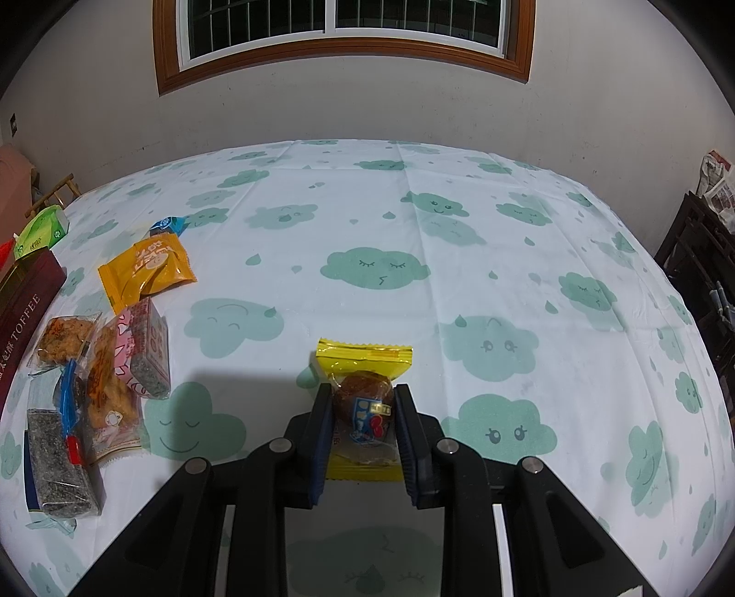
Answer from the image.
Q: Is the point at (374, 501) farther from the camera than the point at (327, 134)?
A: Nope
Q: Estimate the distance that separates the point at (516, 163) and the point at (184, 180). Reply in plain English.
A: It's about 0.561 metres.
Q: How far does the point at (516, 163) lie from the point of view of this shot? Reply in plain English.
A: The camera is 0.405 metres from the point at (516, 163).
